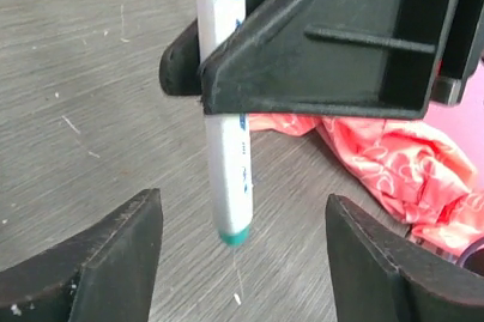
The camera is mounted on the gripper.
(1) From the jaws, how far left or right is the blue-ended pen at column 216, row 6, in centimeters?
Solution: Left 0.6 centimeters
(2) how far forward along the gripper's pointing direction is the blue-ended pen at column 216, row 6 relative to the finger tips
(Unit: centimeters)
Solution: 2.0 centimeters
